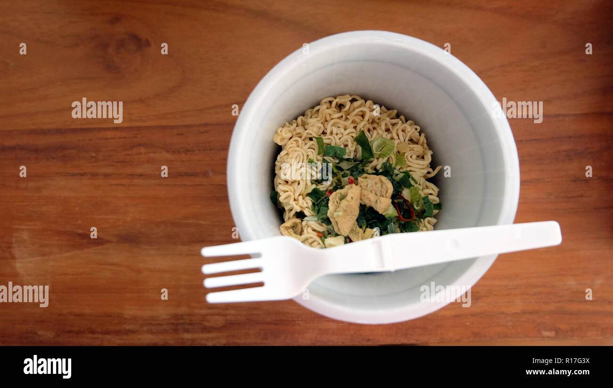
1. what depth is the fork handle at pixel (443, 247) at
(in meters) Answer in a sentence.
From where the picture was taken, the fork handle at pixel (443, 247) is about 0.151m away.
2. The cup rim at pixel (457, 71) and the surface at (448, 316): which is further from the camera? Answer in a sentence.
Looking at the cup rim at pixel (457, 71) and the surface at (448, 316), the one further back is the surface at (448, 316).
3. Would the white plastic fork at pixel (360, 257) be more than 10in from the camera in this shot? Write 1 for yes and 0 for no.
0
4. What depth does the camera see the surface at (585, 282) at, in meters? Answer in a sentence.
Along the camera's viewing axis, the surface at (585, 282) is 0.217m out.
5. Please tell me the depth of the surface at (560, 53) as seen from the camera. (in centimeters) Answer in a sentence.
The estimated depth of the surface at (560, 53) from the camera is 21.9cm.
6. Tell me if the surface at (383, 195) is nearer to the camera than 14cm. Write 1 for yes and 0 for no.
0
